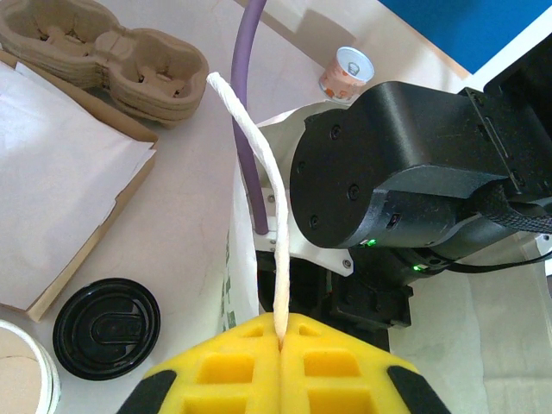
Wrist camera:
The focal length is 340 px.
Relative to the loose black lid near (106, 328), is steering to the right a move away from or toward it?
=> away from
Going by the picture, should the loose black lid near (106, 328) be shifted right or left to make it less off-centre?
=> right
